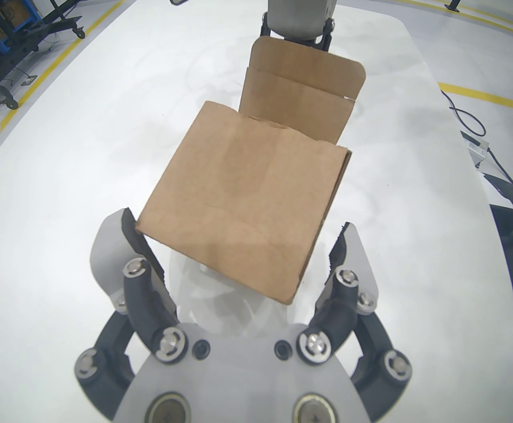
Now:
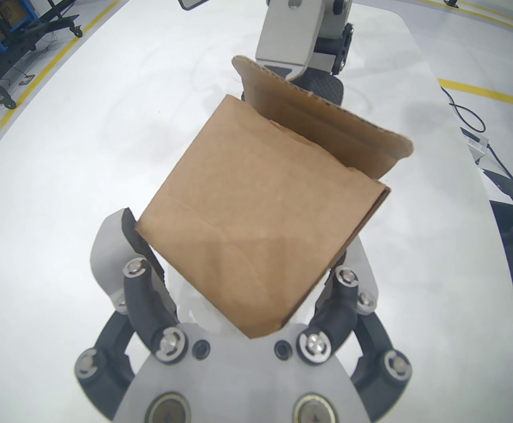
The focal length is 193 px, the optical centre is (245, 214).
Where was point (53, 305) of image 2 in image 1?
[54, 306]
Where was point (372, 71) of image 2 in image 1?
[373, 75]
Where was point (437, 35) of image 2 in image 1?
[437, 38]
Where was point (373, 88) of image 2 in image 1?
[373, 92]
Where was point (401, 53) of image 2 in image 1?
[402, 57]
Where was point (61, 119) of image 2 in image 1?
[64, 121]
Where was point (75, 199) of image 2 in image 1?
[77, 200]
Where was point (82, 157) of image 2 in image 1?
[84, 159]
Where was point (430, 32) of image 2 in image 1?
[430, 35]
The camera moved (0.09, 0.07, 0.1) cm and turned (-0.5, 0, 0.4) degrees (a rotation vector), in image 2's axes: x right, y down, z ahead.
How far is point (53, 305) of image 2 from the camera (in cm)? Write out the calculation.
Match in image 1: (54, 306)
Lens distortion: too large to triangulate
Depth by eye ≈ 14.5 cm
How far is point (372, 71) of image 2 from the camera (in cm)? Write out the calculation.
Match in image 1: (373, 75)
Lens distortion: too large to triangulate
Depth by eye ≈ 27.1 cm
